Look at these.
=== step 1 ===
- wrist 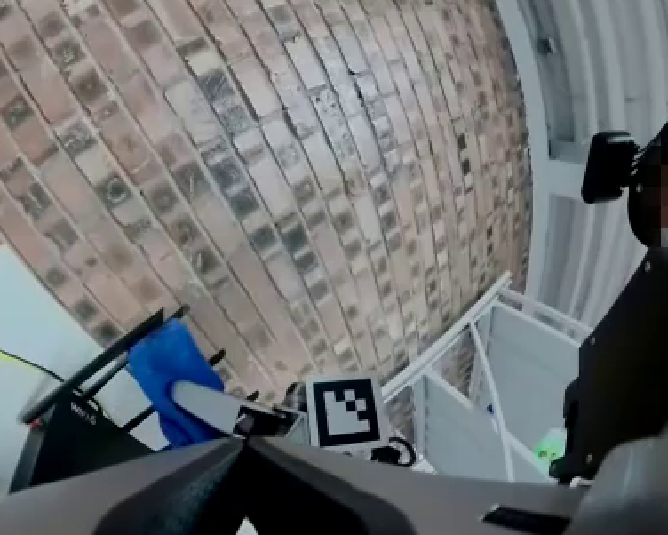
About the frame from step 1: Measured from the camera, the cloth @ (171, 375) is 21 cm away.
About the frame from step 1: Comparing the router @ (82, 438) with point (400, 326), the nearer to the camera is the router @ (82, 438).
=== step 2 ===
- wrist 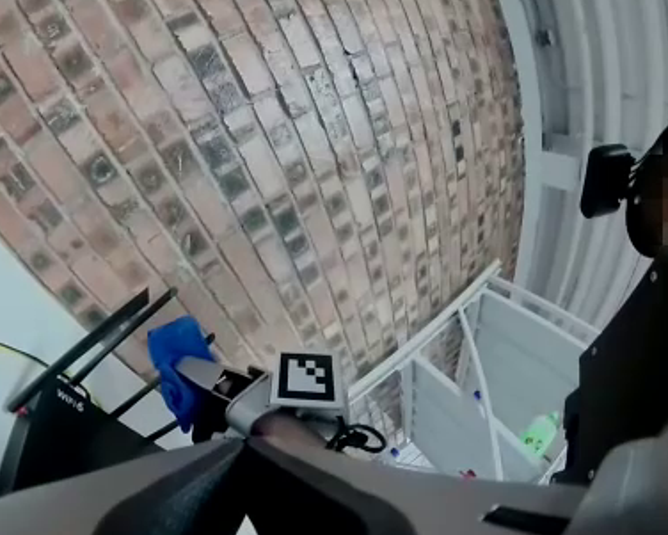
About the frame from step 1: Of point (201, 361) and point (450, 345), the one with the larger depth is point (450, 345).
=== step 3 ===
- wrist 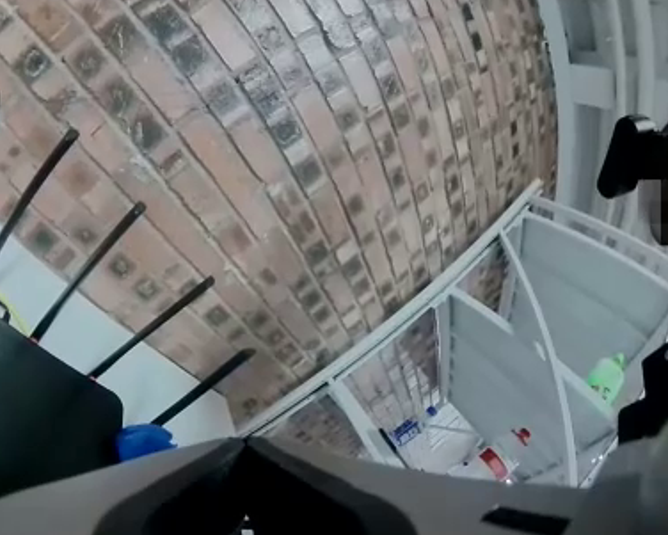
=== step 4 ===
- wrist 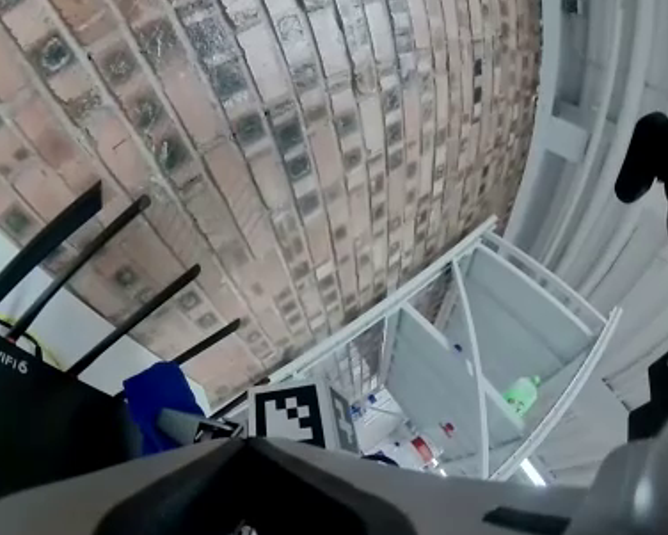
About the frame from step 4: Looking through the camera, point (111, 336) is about 21 cm away.
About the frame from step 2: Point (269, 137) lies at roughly 49 cm from the camera.
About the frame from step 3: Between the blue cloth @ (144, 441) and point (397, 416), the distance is 138 cm.
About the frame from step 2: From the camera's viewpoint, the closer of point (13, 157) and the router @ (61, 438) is the router @ (61, 438).
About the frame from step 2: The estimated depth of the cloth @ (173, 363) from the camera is 26 cm.
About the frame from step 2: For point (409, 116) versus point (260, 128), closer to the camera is point (260, 128).
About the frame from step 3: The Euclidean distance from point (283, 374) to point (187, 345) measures 30 cm.
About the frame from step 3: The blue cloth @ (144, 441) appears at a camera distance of 20 cm.
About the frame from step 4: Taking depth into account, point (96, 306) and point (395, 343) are 115 cm apart.
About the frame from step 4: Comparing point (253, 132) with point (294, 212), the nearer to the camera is point (253, 132).
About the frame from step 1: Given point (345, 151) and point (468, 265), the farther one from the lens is point (468, 265).
